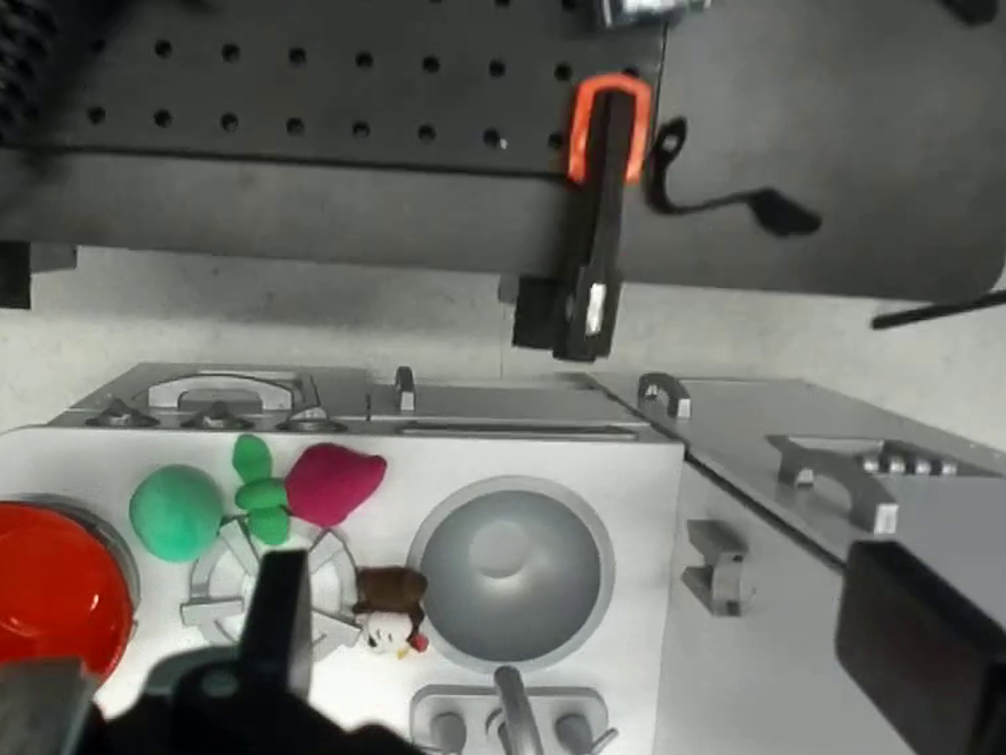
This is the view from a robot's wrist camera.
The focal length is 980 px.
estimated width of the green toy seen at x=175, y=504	2.6 in
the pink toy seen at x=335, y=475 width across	2.6 in
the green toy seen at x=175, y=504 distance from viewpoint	27.2 in
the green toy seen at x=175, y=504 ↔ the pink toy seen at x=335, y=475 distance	4.5 in
